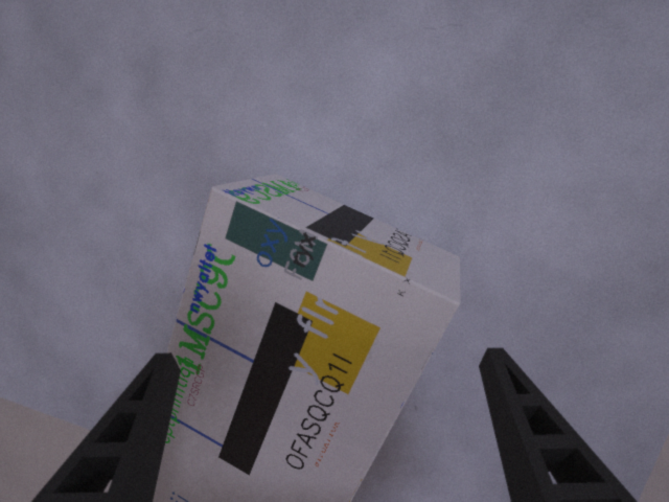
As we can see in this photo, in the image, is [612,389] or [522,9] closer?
[522,9]

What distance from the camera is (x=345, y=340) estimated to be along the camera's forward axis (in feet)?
0.450

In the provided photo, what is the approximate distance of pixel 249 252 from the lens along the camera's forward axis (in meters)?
0.139

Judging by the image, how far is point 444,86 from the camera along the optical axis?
6.23 inches

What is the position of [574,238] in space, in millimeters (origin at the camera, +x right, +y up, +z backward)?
(92, 5, -159)

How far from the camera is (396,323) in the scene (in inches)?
5.14

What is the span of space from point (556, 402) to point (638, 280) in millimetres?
60

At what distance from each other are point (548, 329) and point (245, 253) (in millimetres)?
125

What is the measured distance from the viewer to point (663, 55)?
0.452 ft

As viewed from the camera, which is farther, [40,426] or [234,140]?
[40,426]

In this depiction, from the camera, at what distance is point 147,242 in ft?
0.705

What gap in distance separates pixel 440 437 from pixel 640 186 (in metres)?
0.135

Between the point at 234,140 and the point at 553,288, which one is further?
the point at 234,140

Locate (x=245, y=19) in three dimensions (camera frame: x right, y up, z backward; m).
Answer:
(-0.037, 0.096, -0.173)

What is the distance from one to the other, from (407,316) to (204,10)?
0.498 feet

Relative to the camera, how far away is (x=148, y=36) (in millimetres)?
186

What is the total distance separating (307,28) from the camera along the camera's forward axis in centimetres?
16.7
